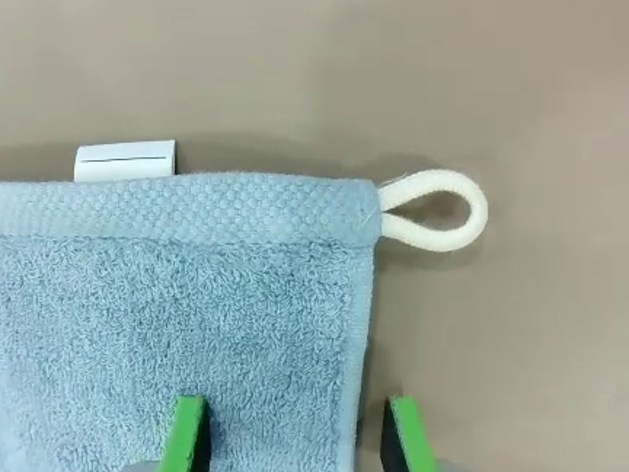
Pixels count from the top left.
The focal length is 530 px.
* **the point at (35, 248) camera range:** 14.2 centimeters
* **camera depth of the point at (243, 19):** 14.1 centimeters
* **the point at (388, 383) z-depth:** 15.3 centimeters
